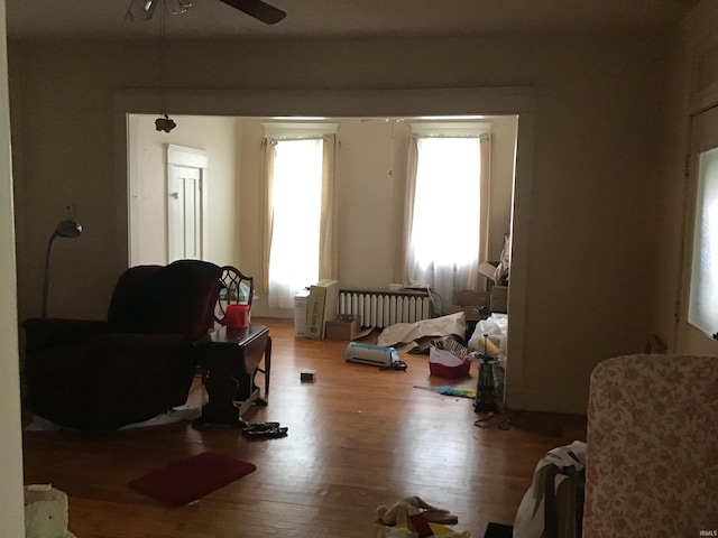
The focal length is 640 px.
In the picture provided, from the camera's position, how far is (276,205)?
7.43 m

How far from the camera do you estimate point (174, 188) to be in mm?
5926

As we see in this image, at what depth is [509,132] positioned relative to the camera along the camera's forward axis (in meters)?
6.86

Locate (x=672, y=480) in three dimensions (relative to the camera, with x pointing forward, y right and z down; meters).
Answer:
(1.69, 0.82, 0.56)

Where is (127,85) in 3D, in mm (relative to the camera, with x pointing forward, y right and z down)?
(4734, -1701, -1347)

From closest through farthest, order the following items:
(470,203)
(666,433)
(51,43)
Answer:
(666,433), (51,43), (470,203)

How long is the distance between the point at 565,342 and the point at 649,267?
28.6 inches

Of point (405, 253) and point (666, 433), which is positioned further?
point (405, 253)

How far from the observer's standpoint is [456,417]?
14.2 ft

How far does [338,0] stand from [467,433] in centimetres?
269

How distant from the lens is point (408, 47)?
440 cm

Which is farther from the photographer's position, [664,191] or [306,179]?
[306,179]

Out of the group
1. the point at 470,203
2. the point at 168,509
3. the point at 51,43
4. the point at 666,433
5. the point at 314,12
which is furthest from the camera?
the point at 470,203

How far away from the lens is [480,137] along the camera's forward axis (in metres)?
6.87

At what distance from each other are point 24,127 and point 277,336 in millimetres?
3087

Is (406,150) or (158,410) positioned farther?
(406,150)

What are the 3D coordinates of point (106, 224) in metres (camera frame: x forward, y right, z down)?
(4.86, -1.91, -0.33)

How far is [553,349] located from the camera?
4418mm

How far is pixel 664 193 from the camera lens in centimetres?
402

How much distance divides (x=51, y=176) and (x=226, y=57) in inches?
64.1

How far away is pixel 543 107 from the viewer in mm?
4254

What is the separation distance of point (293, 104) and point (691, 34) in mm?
2517

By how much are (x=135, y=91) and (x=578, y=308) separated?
3.50 m
